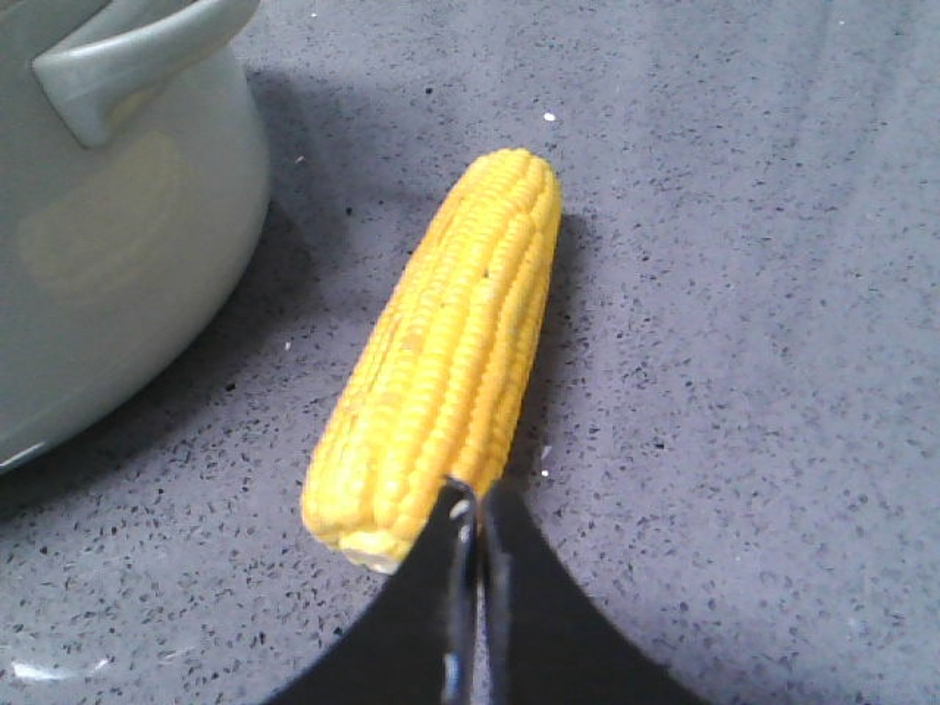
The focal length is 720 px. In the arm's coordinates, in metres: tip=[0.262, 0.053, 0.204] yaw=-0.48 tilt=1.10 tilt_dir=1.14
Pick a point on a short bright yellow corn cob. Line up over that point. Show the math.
Short bright yellow corn cob: pixel (448, 354)
Spot straight below the gripper: (522, 699)
Offset right in the picture ≈ -0.011 m
Offset up in the picture ≈ 0.075 m
Picture right, in the arm's axes = (cos(yaw), sin(yaw)) = (cos(-0.48), sin(-0.48)) = (0.887, -0.462)
Picture up, in the arm's axes = (-sin(yaw), cos(yaw)) = (0.462, 0.887)
Move = offset right × picture right + offset up × picture up = -0.011 × (0.887, -0.462) + 0.075 × (0.462, 0.887) = (0.025, 0.072) m
Target = tip + move = (0.262, 0.053) + (0.025, 0.072) = (0.287, 0.125) m
Length of the move = √(0.025² + 0.072²) = 0.076 m
Lined up already (within 0.02 m)? 0.076 ≥ 0.02, so no
